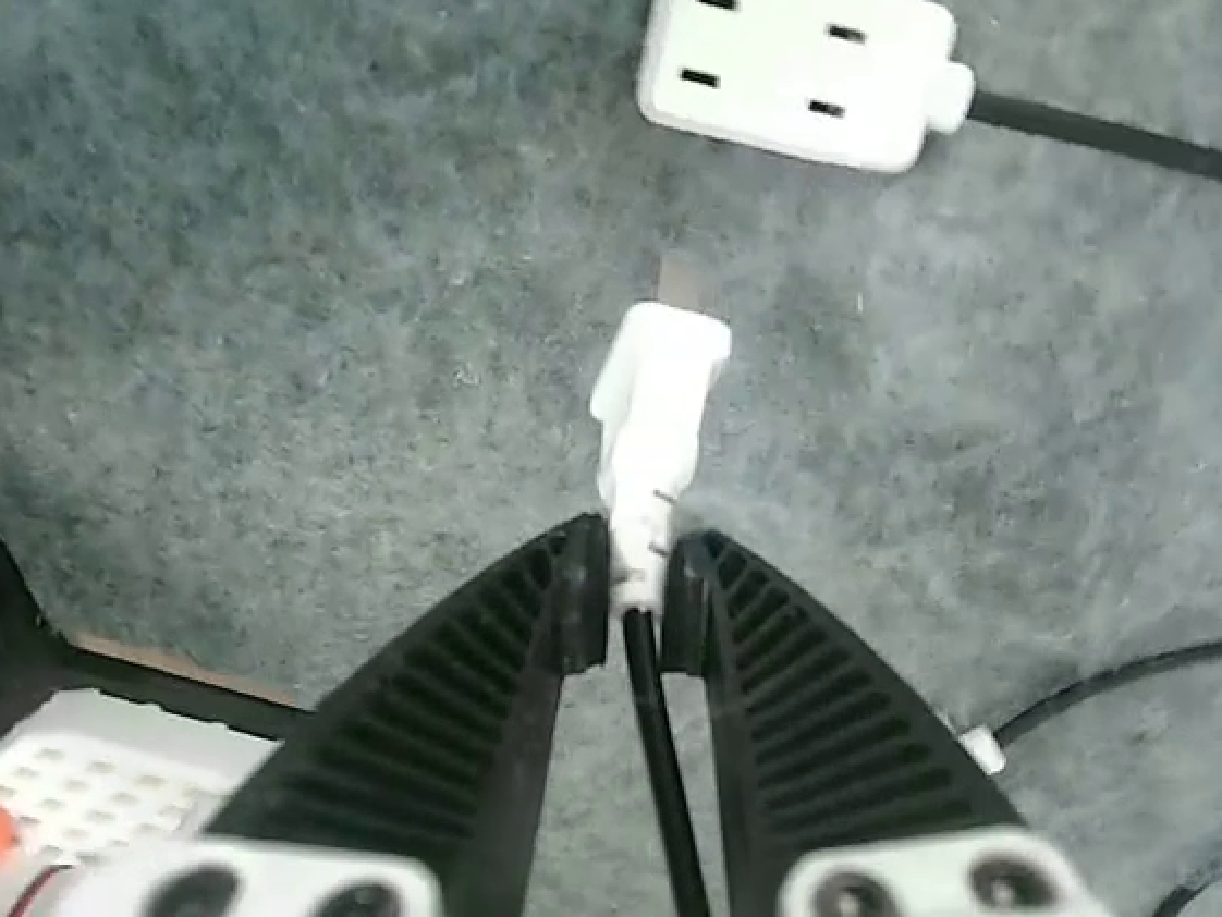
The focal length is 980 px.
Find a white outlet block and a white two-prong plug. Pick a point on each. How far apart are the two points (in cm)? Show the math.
White outlet block: at (798, 49), depth: about 16.0 cm
White two-prong plug: at (663, 397), depth: about 14.1 cm
Difference across the image: about 6.1 cm
Depth difference = 16.0 - 14.1 = 1.9 cm
Straight-line distance = sqrt(difference across the image^2 + depth difference^2) = sqrt(6.1^2 + 1.9^2) = 6.4 cm
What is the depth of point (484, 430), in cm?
20.8
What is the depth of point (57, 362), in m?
0.199
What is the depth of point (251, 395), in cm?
20.3
